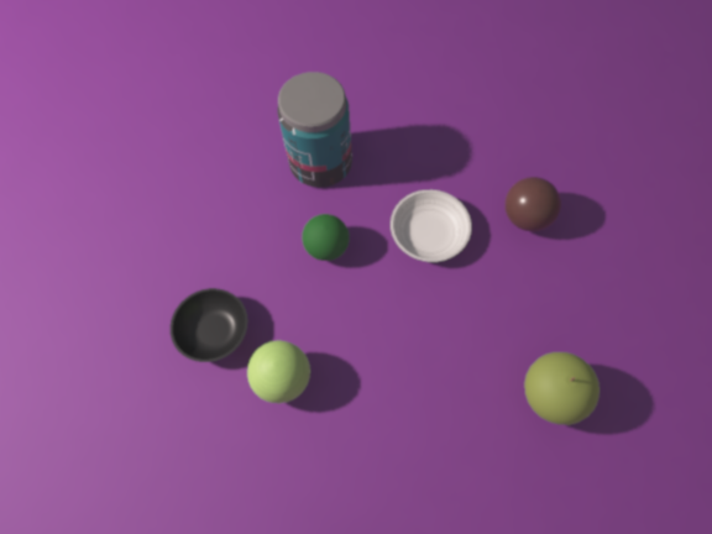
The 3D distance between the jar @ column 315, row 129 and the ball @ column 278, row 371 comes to 26.7 centimetres.
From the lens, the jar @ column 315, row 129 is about 69.1 centimetres away.
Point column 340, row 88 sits 70.3 centimetres from the camera.
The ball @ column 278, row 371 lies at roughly 64.5 centimetres from the camera.
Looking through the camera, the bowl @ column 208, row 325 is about 73.2 centimetres away.
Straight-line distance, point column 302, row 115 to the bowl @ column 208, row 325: 26.6 centimetres.
